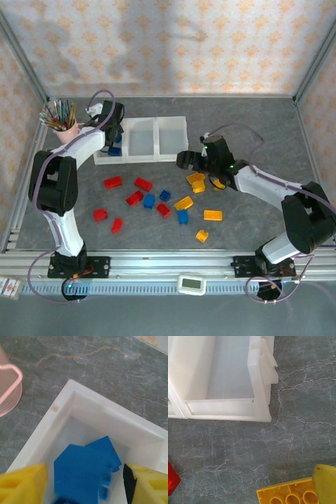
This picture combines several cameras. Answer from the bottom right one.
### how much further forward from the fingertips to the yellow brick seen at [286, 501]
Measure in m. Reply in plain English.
Counting only the direction the gripper points, the yellow brick seen at [286, 501] is ahead of the jaw tips by 0.026 m.

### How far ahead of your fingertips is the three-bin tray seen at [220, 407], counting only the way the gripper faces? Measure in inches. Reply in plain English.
The gripper's remaining advance to be level with the three-bin tray seen at [220, 407] is 3.9 in.

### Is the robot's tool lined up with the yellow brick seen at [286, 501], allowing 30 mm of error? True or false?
false

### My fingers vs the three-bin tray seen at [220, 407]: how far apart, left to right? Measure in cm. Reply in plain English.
The sideways correction needed to align the end effector with the three-bin tray seen at [220, 407] is 1.6 cm to the left.

